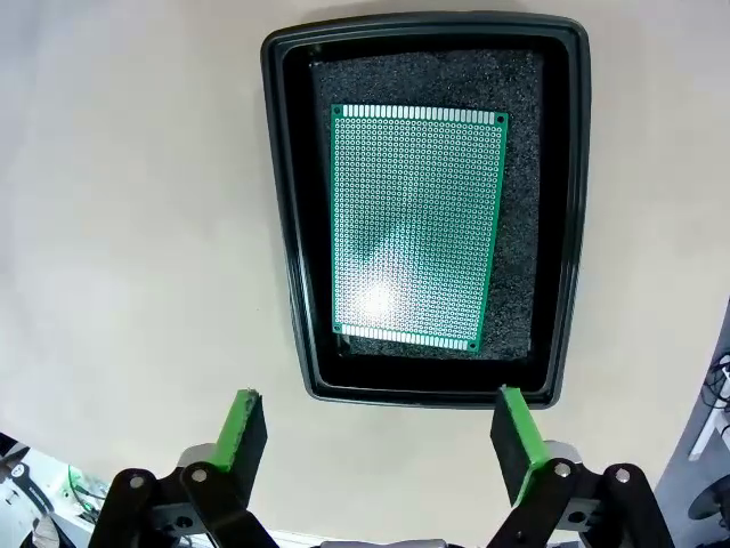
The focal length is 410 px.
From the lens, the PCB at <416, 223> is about 0.195 meters away.
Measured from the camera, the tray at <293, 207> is 0.189 meters away.
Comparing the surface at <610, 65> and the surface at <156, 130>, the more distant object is the surface at <156, 130>.
